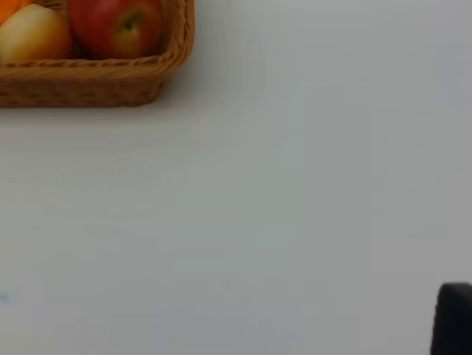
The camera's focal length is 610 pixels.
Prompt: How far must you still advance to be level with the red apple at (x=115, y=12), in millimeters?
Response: Approx. 435 millimeters.

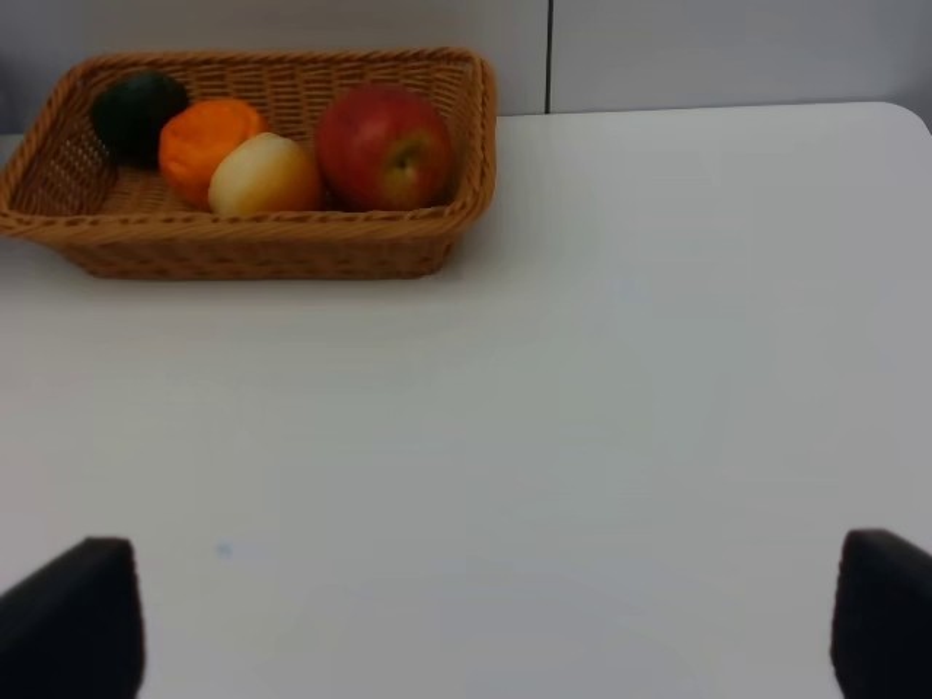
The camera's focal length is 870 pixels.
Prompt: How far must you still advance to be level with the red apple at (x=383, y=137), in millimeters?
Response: Approx. 436 millimeters.

